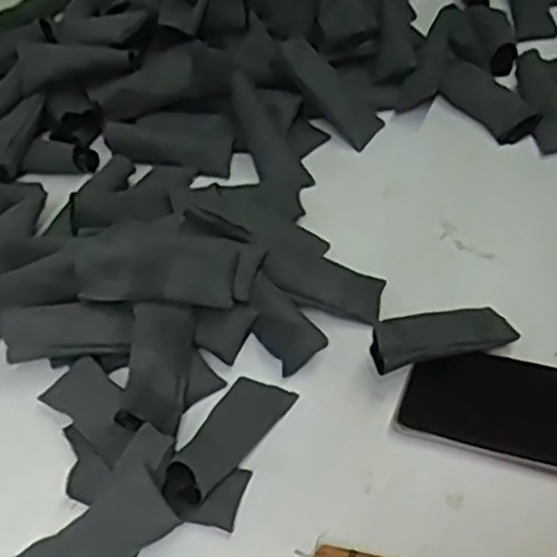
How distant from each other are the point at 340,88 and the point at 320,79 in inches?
0.85

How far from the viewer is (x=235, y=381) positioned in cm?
53.2

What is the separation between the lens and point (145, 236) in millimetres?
547

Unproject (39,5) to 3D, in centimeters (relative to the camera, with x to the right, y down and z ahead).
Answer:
(-24.4, -27.9, 89.0)

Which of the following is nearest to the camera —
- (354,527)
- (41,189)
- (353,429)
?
(354,527)

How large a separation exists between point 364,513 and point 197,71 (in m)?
0.407

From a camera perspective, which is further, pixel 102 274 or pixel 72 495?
pixel 102 274

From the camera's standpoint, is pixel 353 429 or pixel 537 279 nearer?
pixel 353 429

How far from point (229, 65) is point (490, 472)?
0.401 meters

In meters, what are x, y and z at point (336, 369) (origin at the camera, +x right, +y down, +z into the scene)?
(0.041, 0.063, 0.524)

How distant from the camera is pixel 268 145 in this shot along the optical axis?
66.3cm

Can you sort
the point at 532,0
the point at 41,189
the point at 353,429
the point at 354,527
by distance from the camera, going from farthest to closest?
the point at 532,0
the point at 41,189
the point at 353,429
the point at 354,527

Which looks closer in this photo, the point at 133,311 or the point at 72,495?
the point at 72,495

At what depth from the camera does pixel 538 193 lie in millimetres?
598

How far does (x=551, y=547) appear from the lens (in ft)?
1.371

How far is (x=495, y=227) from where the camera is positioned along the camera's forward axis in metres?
0.583

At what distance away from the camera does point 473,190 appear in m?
0.610

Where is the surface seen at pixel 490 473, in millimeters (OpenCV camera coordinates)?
(131, 120, 455)

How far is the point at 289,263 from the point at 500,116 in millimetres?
255

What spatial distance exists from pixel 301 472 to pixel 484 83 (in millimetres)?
406

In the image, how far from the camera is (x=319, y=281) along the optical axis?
55.8cm

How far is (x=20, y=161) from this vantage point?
0.714 metres

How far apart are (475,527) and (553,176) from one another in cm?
31.7
